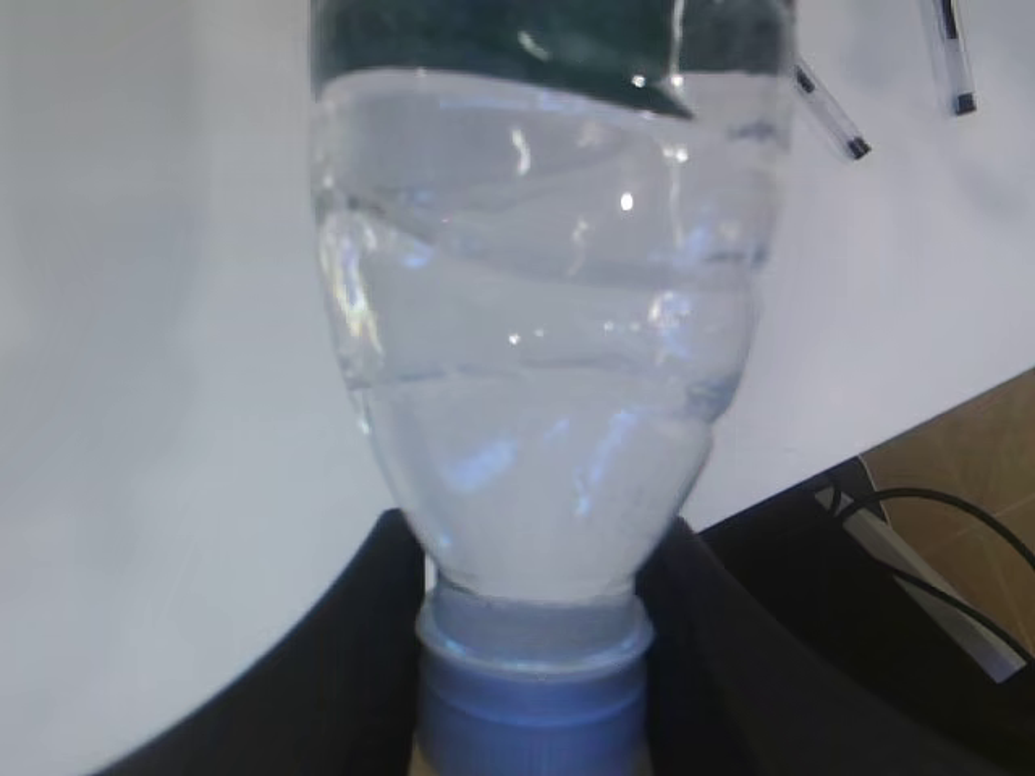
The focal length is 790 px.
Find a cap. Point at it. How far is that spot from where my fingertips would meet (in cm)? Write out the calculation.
Where the fingertips would meet: pixel (532, 571), depth: about 12.0 cm
Cap: pixel (534, 687), depth: about 9.3 cm
Forward = object depth - fingertip depth = 9.3 - 12.0 = -2.7 cm
Right of the fingertips: about 0.0 cm
Down from the fingertips: about 0.6 cm
Straight-line distance = sqrt(forward^2 + right^2 + down^2) = sqrt((-2.7)^2 + 0.0^2 + 0.6^2) = 2.8 cm
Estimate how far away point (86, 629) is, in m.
0.348
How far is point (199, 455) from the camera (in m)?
0.353
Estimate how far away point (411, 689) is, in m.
0.103
